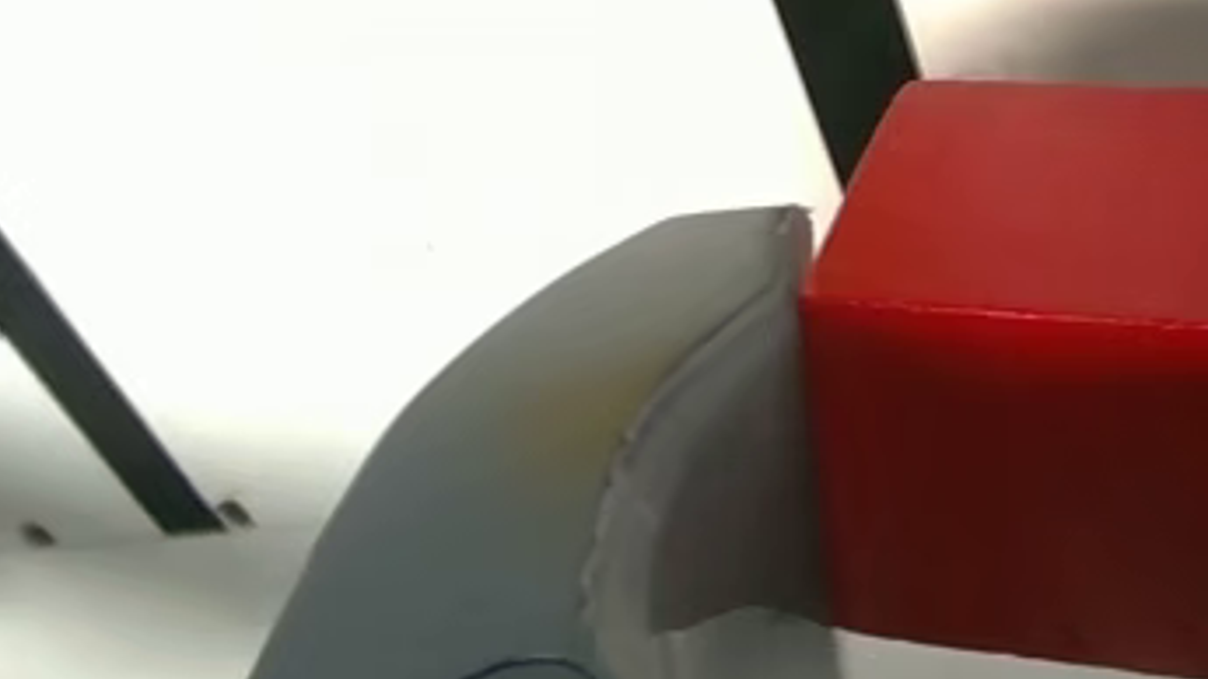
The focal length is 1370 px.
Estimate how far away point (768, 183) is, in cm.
21.7
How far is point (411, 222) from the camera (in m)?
0.239
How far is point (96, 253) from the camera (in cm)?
26.4
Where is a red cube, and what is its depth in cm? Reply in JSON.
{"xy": [1066, 285], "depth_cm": 10.5}
